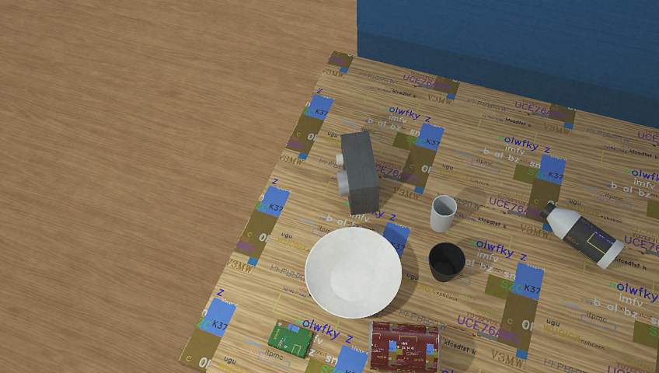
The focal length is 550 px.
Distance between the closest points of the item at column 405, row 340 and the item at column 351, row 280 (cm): 1.0 cm
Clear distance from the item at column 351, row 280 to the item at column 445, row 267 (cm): 4.6 cm
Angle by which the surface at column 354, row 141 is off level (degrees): 0°
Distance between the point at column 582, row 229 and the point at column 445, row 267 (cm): 23.8 cm
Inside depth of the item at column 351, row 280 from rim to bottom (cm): 3.9 cm
